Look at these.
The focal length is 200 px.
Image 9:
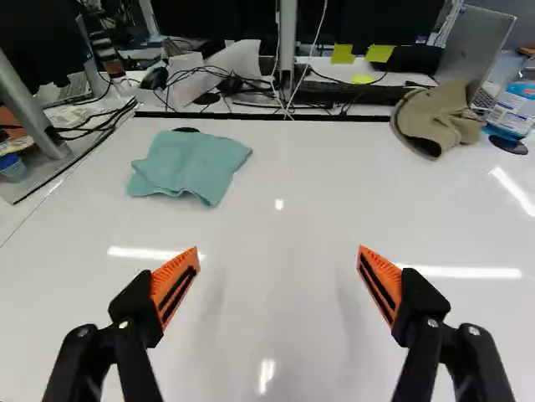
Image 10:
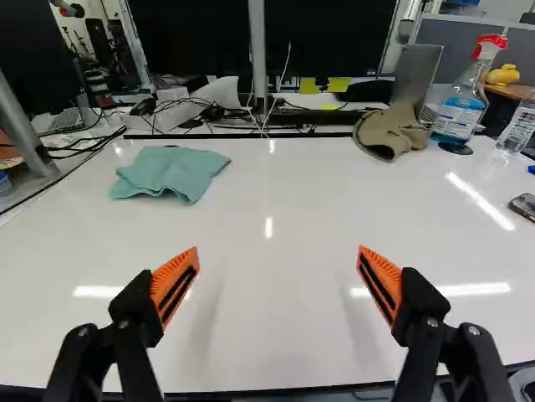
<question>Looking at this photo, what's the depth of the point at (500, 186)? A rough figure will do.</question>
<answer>~17 inches</answer>
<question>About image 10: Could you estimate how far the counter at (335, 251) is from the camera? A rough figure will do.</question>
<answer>~12 inches</answer>
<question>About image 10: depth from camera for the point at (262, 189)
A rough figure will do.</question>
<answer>~16 inches</answer>
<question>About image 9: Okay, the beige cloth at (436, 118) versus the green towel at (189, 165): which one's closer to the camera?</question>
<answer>the green towel</answer>
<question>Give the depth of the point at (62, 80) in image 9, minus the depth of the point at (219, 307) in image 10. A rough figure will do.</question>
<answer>13 inches</answer>
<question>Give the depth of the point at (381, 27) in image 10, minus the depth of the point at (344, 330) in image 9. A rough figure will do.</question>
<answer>14 inches</answer>
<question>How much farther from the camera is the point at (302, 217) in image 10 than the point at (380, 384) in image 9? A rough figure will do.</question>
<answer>6 inches</answer>
